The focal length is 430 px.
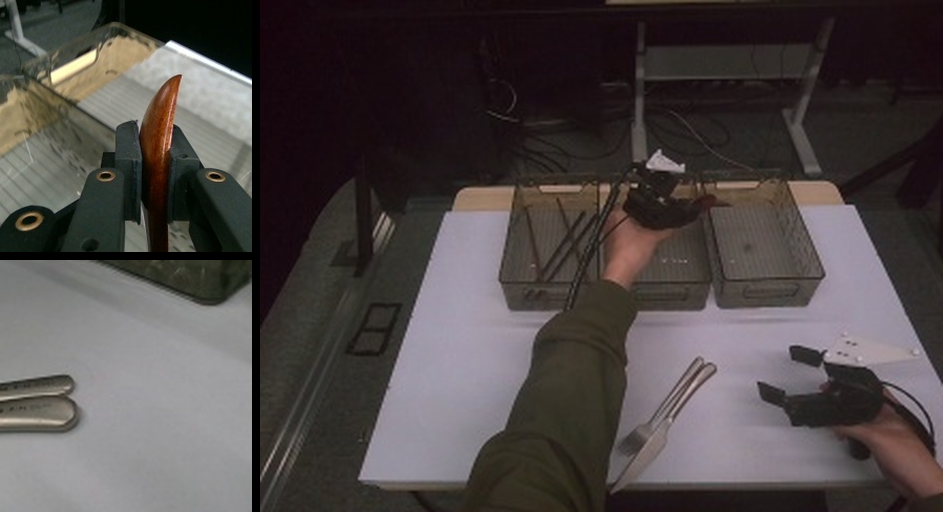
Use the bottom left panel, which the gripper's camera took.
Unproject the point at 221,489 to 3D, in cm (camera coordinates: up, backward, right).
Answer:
(-3.7, -15.4, 3.4)

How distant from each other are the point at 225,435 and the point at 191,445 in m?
0.01

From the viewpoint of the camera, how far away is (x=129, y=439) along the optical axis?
0.17m

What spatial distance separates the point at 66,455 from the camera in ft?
0.56

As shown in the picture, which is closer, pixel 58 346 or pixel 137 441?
pixel 137 441

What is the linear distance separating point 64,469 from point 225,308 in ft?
0.41

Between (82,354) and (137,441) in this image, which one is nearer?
(137,441)

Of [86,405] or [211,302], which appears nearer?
[86,405]

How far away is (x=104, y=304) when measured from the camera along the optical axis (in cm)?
24.6

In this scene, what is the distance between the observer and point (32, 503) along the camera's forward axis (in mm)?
156

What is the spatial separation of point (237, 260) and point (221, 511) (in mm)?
138

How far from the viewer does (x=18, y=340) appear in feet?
0.75

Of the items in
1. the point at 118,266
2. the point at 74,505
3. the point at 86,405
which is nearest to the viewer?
the point at 74,505

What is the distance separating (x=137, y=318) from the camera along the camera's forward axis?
0.767 ft

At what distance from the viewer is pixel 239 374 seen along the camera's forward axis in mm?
197

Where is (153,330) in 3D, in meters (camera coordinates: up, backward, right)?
(0.028, -0.225, 0.014)

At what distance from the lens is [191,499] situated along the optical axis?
15.2 cm

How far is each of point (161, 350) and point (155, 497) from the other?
8.3cm

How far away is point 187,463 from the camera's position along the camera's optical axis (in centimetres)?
16.4

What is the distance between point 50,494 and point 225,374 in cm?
9.4

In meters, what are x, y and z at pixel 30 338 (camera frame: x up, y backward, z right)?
(0.025, -0.230, -0.051)

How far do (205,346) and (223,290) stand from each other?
0.04 meters

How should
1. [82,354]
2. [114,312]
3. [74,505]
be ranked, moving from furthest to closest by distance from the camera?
[114,312], [82,354], [74,505]
